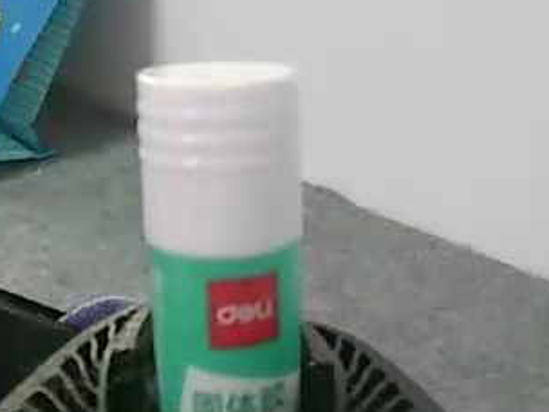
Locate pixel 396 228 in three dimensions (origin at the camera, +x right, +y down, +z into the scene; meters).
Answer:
(0.087, 0.016, 0.582)

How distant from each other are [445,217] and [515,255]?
0.053m

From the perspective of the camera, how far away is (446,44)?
0.510m

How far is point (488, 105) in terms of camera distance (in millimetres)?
510

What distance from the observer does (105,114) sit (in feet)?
2.311

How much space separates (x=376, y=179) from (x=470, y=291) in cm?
11.5

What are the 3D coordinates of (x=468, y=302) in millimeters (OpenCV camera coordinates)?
(120, 59, 503)

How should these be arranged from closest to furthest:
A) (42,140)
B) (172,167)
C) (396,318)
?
(172,167)
(396,318)
(42,140)

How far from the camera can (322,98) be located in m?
0.589

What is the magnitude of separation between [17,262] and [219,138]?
0.451 m

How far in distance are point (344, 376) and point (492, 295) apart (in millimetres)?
421

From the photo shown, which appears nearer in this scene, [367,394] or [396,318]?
[367,394]

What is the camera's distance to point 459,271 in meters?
0.532

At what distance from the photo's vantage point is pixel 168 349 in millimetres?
110

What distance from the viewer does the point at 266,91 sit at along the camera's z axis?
0.319 ft

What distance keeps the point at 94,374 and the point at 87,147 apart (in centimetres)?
56.5

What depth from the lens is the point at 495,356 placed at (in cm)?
45.9

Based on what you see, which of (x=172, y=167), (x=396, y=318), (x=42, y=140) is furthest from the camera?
(x=42, y=140)

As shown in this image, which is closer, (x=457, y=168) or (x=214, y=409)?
(x=214, y=409)

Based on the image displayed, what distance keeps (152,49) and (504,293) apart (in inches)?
13.64

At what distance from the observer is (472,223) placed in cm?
55.6

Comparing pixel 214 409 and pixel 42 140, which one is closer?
pixel 214 409

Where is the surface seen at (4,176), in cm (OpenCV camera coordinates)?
(-20.2, -2.2, 61.3)
